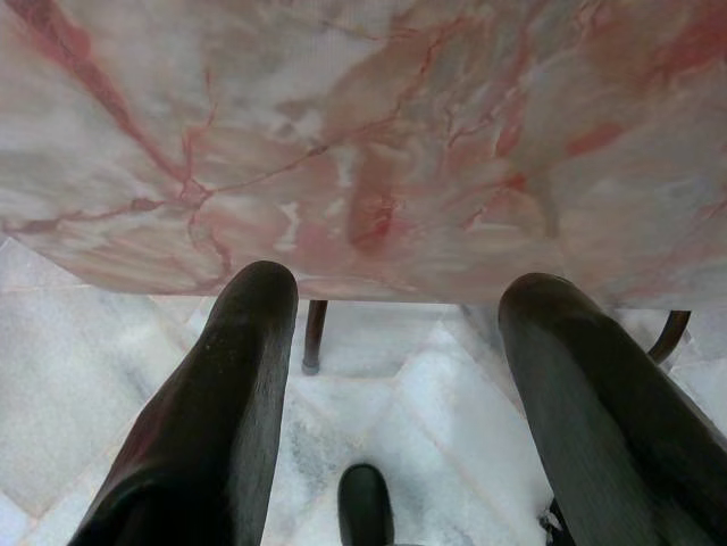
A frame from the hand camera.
In this photo, of the spot at (577, 305) and the tiled floor @ (67, 375), the one closer to the camera is the spot at (577, 305).
The Euclidean distance from the tiled floor @ (67, 375) to the spot at (117, 221) measures 0.50 m.
In this image, the depth of the spot at (117, 221) is roughly 0.27 m.
